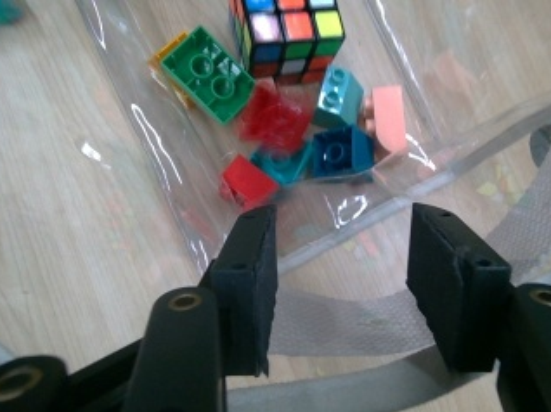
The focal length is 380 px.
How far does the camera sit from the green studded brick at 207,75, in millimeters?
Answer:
211 millimeters.
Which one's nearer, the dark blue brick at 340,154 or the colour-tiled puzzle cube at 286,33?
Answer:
The colour-tiled puzzle cube.
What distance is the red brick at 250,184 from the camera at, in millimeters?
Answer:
220 millimeters.
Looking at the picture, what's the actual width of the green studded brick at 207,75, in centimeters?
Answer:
3.3 centimeters.
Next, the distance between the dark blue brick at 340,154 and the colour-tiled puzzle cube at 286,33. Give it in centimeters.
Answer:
7.9 centimeters.
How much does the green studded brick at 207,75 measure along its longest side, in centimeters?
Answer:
4.9 centimeters.
